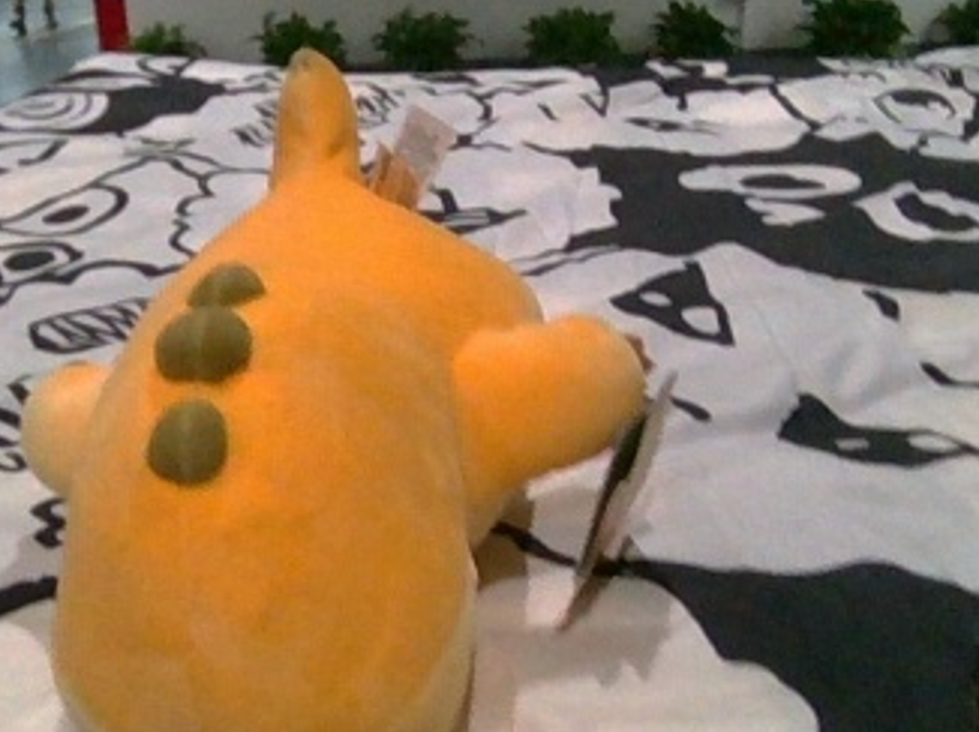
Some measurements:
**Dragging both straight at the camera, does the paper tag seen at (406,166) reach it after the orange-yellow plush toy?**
Yes

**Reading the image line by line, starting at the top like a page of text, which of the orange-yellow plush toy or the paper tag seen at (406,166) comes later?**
The orange-yellow plush toy

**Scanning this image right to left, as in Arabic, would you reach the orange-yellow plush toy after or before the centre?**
After

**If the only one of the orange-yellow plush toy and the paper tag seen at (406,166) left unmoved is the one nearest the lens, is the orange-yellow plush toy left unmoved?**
Yes

